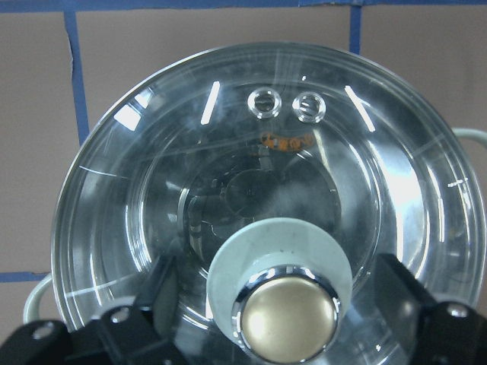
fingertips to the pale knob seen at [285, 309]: 2.4 cm
